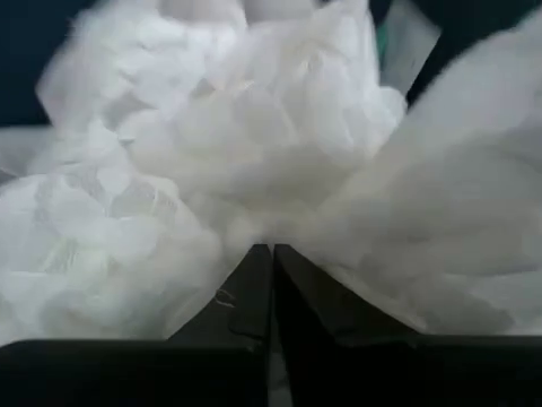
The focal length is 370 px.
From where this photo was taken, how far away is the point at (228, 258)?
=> 12.1 cm
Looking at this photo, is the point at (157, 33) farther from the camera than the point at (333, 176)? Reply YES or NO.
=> YES
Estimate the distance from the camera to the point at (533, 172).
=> 10.9 cm
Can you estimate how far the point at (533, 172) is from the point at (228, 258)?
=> 9.3 cm
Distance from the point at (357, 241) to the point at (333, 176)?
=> 2.3 cm
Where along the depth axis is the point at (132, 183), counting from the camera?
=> 12.9 cm
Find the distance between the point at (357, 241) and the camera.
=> 11.4 cm
